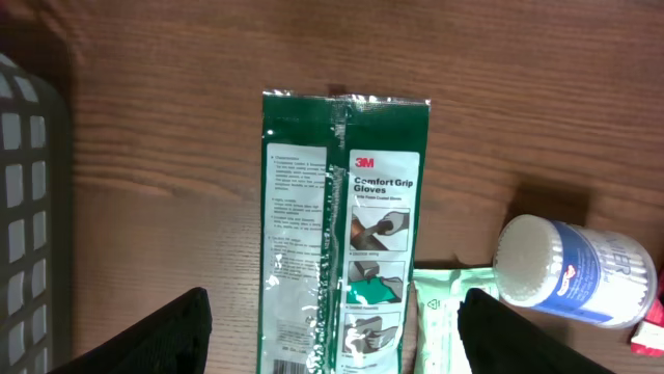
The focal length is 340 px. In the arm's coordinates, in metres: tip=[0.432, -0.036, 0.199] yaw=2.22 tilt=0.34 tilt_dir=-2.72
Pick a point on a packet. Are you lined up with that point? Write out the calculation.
Packet: at (344, 141)
Going straight down, the gripper lands at: (315, 199)
Error right in the image ≈ 0.025 m
Error up in the image ≈ 0.048 m
Image right, in the arm's axes = (cos(yaw), sin(yaw)) = (cos(2.22), sin(2.22)) = (-0.605, 0.797)
Image up, in the arm's axes = (-sin(yaw), cos(yaw)) = (-0.797, -0.605)
Move = error right × image right + error up × image up = 0.025 × (-0.605, 0.797) + 0.048 × (-0.797, -0.605) = (-0.053, -0.009) m
Target = tip + move = (0.432, -0.036) + (-0.053, -0.009) = (0.379, -0.045) m
Length of the move = √((-0.053)² + (-0.009)²) = 0.054 m
Lined up (within 0.02 m)? 0.054 ≥ 0.02, so no
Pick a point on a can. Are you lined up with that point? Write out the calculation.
Can: at (575, 270)
Going straight down, the gripper lands at: (315, 199)
Error right in the image ≈ 0.187 m
Error up in the image ≈ -0.044 m
Image right, in the arm's axes = (cos(yaw), sin(yaw)) = (cos(2.22), sin(2.22)) = (-0.605, 0.797)
Image up, in the arm's axes = (-sin(yaw), cos(yaw)) = (-0.797, -0.605)
Move = error right × image right + error up × image up = 0.187 × (-0.605, 0.797) + (-0.044) × (-0.797, -0.605) = (-0.078, 0.176) m
Target = tip + move = (0.432, -0.036) + (-0.078, 0.176) = (0.354, 0.140) m
Length of the move = √((-0.078)² + 0.176²) = 0.193 m
Lined up (within 0.02 m)? 0.193 ≥ 0.02, so no
